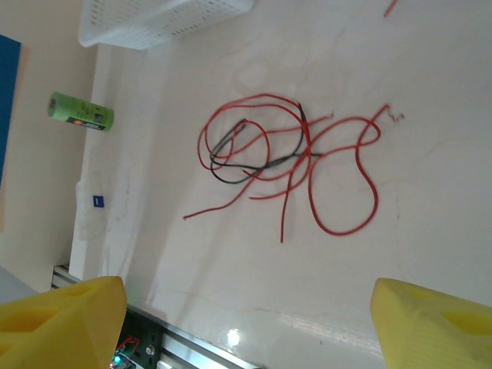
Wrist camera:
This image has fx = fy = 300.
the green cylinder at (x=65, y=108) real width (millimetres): 48
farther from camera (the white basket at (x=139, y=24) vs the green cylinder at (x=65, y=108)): green cylinder
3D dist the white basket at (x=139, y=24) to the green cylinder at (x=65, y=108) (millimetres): 235
